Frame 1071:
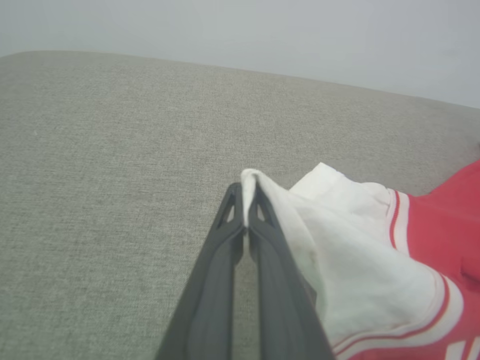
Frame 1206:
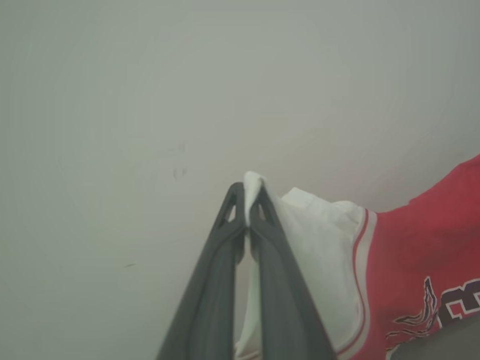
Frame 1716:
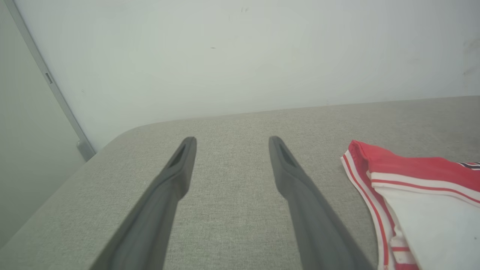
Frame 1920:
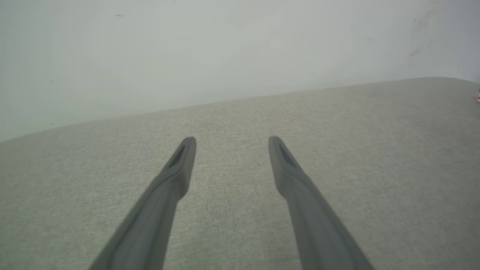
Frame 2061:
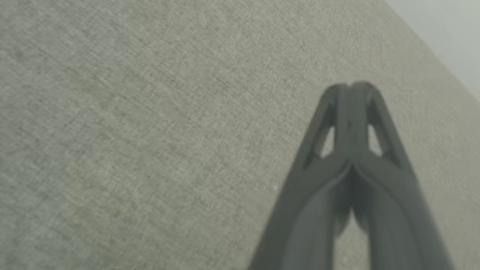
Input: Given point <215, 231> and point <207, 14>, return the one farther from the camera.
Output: point <207, 14>
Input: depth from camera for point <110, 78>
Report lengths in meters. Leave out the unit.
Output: 0.209
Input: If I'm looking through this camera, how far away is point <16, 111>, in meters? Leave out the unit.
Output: 0.186
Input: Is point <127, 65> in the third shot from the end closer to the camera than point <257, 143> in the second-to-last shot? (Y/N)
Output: N
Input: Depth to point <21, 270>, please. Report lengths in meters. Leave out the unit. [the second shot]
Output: 0.325
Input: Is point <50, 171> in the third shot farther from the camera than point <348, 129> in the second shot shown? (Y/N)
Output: Y
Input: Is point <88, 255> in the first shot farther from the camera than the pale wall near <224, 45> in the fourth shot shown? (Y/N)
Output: N
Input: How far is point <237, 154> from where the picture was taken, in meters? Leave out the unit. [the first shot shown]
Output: 0.233
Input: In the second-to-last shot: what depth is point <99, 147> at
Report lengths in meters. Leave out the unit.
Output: 0.251
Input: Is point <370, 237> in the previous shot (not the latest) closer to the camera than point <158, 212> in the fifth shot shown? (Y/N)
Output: Y
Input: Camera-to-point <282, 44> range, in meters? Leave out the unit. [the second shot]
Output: 0.323
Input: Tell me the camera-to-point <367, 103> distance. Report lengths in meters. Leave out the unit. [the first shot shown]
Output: 0.363
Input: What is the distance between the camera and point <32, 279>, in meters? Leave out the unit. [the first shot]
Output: 0.146
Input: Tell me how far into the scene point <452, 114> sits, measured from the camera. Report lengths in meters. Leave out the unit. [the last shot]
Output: 0.375
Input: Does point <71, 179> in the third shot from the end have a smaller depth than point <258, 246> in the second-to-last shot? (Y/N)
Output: N
